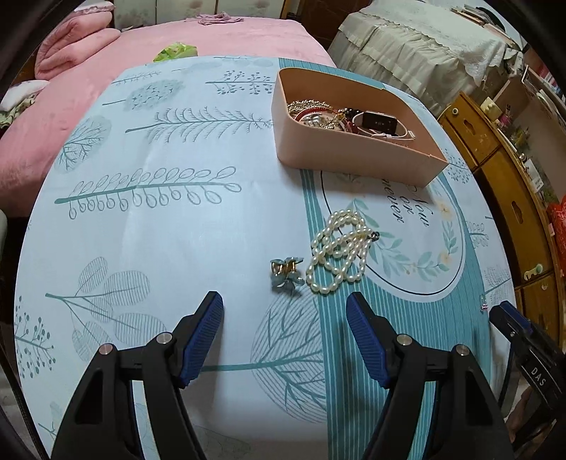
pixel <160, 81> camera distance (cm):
21.6
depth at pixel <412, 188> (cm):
20.7
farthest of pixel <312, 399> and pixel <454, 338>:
pixel <454, 338>
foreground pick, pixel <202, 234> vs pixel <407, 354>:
pixel <407, 354>
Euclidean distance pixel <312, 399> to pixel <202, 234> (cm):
13.1
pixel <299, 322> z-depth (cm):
12.9
